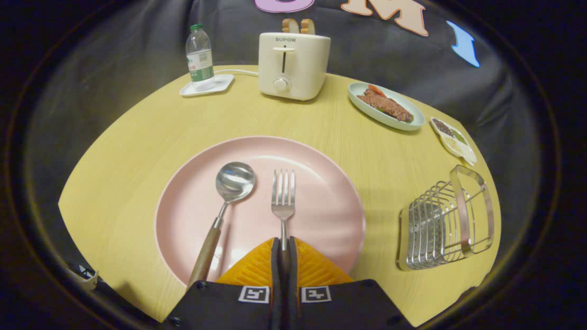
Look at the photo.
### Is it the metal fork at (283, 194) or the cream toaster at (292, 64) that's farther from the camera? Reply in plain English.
That would be the cream toaster.

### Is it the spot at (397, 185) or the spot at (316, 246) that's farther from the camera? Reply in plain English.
That would be the spot at (397, 185).

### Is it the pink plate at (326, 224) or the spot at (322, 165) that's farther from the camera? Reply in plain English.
That would be the spot at (322, 165).

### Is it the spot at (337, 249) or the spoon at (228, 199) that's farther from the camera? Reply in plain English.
That would be the spoon at (228, 199).

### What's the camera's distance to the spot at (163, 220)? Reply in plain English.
Around 5.2 in.

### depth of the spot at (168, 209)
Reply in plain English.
Roughly 5.6 in.

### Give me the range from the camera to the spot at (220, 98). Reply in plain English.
It's roughly 13.4 in from the lens.

